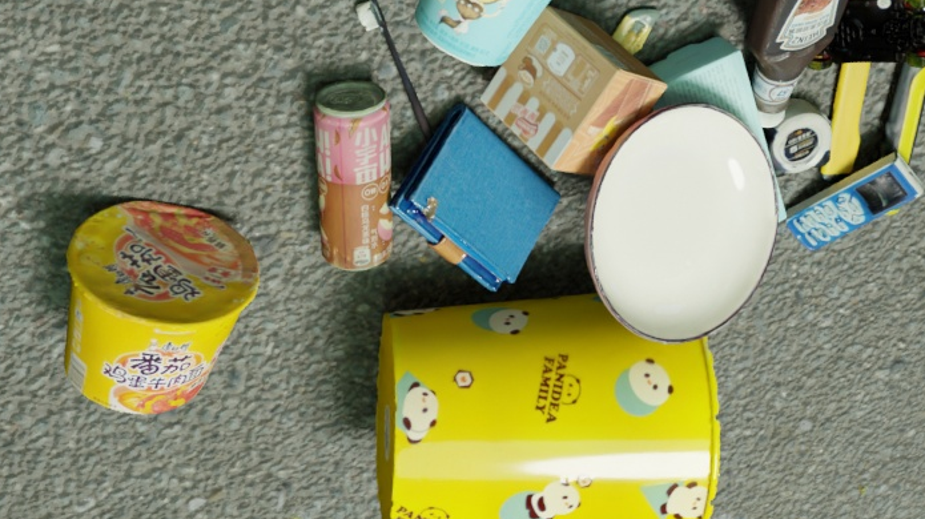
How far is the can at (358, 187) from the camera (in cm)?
96.7
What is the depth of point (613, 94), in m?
1.019
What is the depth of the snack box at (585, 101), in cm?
96.0
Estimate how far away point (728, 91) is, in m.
1.024
